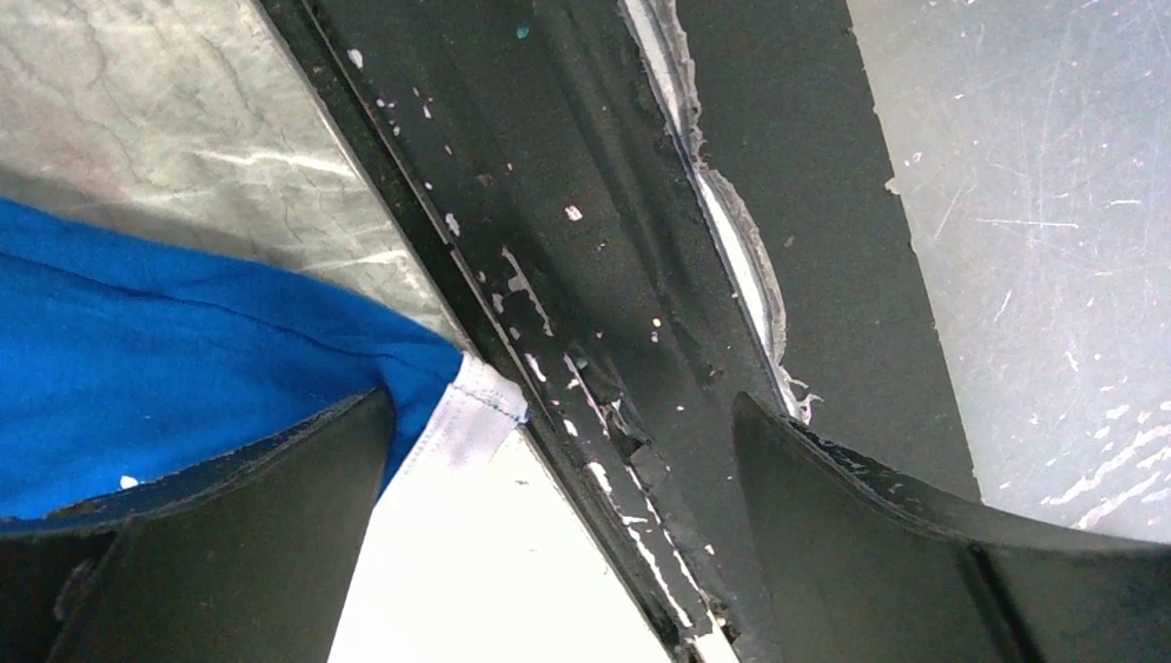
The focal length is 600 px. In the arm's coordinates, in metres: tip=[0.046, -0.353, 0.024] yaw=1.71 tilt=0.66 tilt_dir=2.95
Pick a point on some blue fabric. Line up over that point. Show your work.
Blue fabric: at (177, 348)
Spot straight below the gripper: (548, 385)
Gap right in the picture ≈ -0.086 m
Gap up in the picture ≈ 0.018 m
Picture right, in the arm's axes = (cos(yaw), sin(yaw)) = (cos(1.71), sin(1.71)) = (-0.139, 0.990)
Picture up, in the arm's axes = (-sin(yaw), cos(yaw)) = (-0.990, -0.139)
Move = gap right × picture right + gap up × picture up = -0.086 × (-0.139, 0.990) + 0.018 × (-0.990, -0.139) = (-0.006, -0.088) m
Target = tip + move = (0.046, -0.353) + (-0.006, -0.088) = (0.040, -0.441) m
Length of the move = √((-0.006)² + (-0.088)²) = 0.088 m
Lined up already (within 0.02 m)? 0.088 ≥ 0.02, so no
